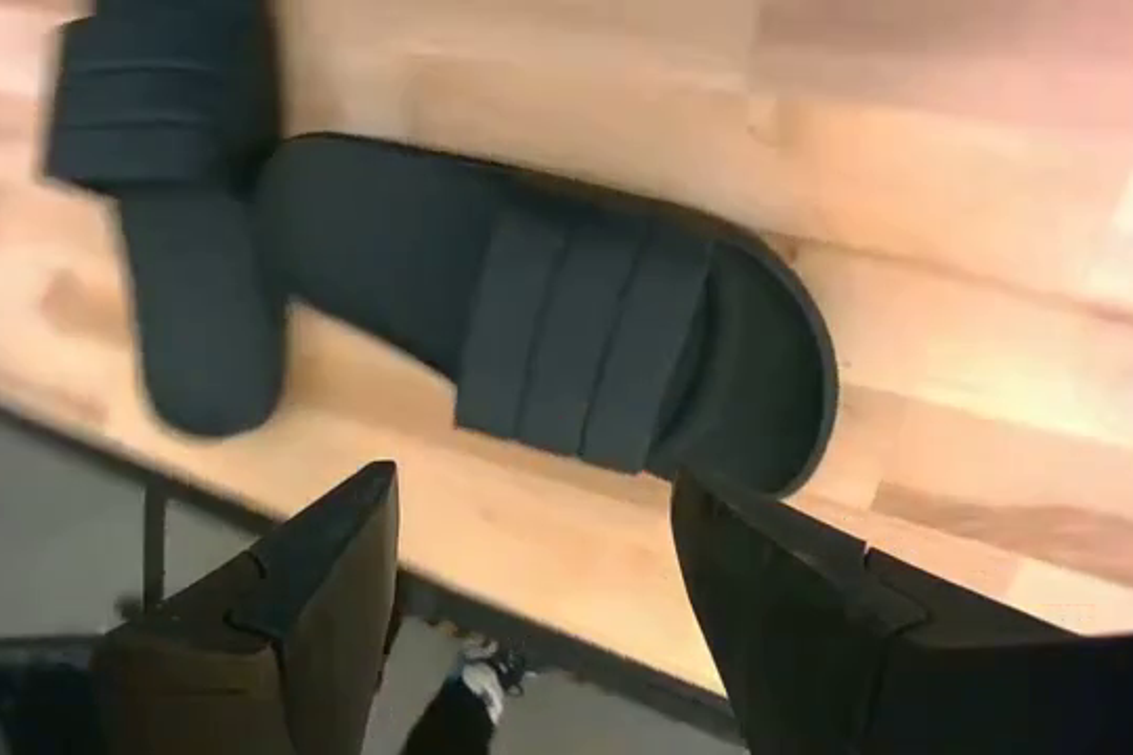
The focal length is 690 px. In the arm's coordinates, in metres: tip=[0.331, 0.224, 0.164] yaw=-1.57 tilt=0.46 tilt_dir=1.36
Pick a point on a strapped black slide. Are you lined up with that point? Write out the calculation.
Strapped black slide: at (544, 315)
Where the gripper would land: (684, 346)
Gap right in the image ≈ -0.044 m
Gap up in the image ≈ 0.007 m
Image right, in the arm's axes = (cos(yaw), sin(yaw)) = (cos(-1.57), sin(-1.57)) = (0.001, -1.000)
Image up, in the arm's axes = (-sin(yaw), cos(yaw)) = (1.000, 0.001)
Move = gap right · image right + gap up · image up = -0.044 · (0.001, -1.000) + 0.007 · (1.000, 0.001) = (0.007, 0.044) m
Goal = tip + move = (0.331, 0.224) + (0.007, 0.044) = (0.338, 0.268) m
Length of the move = √(0.007² + 0.044²) = 0.045 m
Lined up (within 0.02 m)? 0.045 ≥ 0.02, so no
